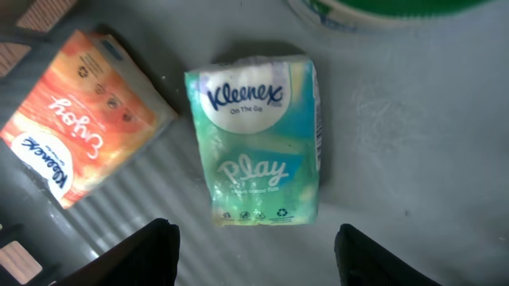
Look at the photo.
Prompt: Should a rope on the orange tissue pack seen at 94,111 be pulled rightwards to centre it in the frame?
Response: yes

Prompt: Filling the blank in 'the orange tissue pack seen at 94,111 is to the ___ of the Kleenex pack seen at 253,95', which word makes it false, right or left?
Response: right

